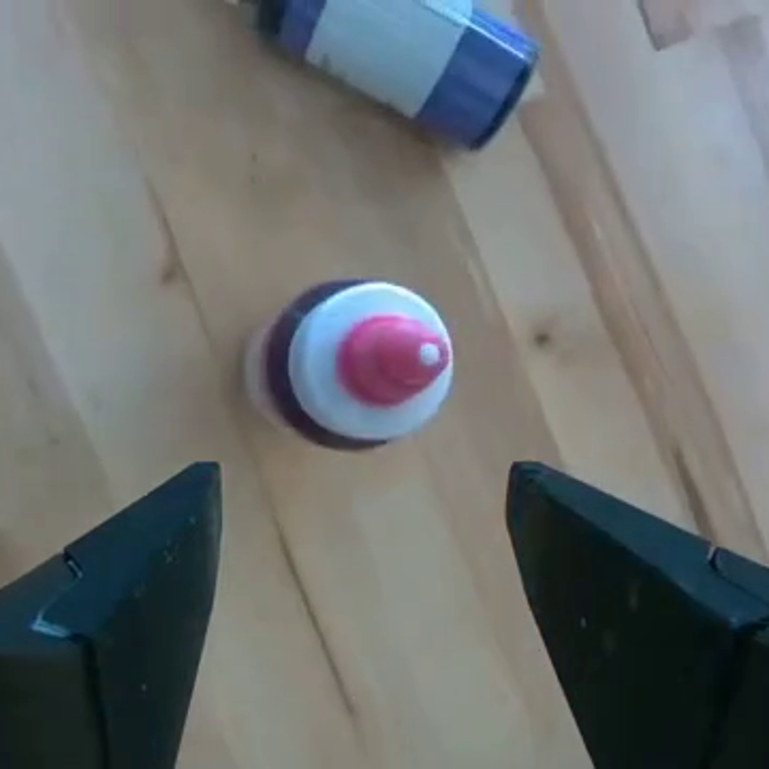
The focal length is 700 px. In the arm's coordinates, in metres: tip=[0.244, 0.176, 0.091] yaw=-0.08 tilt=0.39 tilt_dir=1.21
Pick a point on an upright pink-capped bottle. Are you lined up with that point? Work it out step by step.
Upright pink-capped bottle: at (353, 366)
Spot straight below the gripper: (311, 449)
Error right in the image ≈ -0.005 m (measured in the arm's xy plane; from this camera angle, the point appears right of the landing spot)
Error up in the image ≈ 0.022 m
Image right, in the arm's axes = (cos(yaw), sin(yaw)) = (cos(-0.08), sin(-0.08)) = (0.997, -0.080)
Image up, in the arm's axes = (-sin(yaw), cos(yaw)) = (0.080, 0.997)
Move = error right * image right + error up * image up = -0.005 * (0.997, -0.080) + 0.022 * (0.080, 0.997) = (-0.003, 0.022) m
New position = tip + move = (0.244, 0.176) + (-0.003, 0.022) = (0.241, 0.198) m
Length of the move = sqrt((-0.003)^2 + 0.022^2) = 0.022 m
Lined up (within 0.02 m)? 0.022 >= 0.02, so no
